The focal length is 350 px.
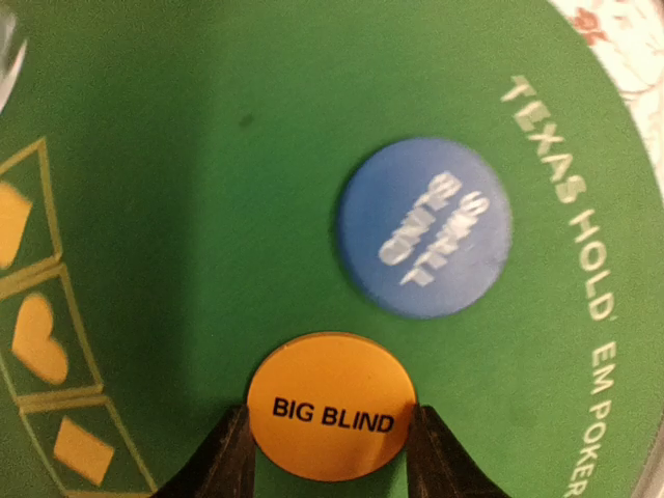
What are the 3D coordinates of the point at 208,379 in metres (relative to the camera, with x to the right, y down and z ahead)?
(-0.035, 0.039, 0.095)

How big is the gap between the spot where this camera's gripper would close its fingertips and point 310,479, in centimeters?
2.4

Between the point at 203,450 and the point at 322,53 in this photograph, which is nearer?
the point at 203,450

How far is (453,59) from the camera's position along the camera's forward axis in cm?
9.2

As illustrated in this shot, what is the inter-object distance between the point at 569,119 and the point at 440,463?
0.107 metres

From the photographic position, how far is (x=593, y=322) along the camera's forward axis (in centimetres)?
9.5

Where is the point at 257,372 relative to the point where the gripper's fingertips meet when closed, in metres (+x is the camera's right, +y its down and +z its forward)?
(-0.020, -0.017, -0.002)

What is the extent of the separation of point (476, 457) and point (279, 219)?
0.326 ft

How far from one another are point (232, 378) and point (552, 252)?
0.103 meters

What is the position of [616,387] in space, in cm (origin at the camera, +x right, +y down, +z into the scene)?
(10.9, 5.4, 9.6)

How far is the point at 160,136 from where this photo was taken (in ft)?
0.302

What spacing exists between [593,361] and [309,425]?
0.325 ft

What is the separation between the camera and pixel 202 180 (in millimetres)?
93

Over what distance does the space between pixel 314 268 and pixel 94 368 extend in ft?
0.266

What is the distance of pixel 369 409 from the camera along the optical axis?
3.58 inches

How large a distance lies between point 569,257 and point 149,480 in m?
0.161

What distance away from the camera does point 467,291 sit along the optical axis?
91 millimetres

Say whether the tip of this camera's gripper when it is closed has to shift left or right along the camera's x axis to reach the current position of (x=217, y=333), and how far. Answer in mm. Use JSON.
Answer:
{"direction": "left", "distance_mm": 32}

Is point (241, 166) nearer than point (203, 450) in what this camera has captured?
No

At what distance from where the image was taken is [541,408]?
0.096 m

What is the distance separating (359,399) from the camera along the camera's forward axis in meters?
0.091

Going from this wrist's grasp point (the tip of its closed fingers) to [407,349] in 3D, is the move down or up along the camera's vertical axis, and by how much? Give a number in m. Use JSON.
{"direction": "up", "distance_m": 0.023}

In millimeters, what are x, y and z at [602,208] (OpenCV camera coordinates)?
(91, -12, 94)

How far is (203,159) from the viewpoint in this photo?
9.2 cm
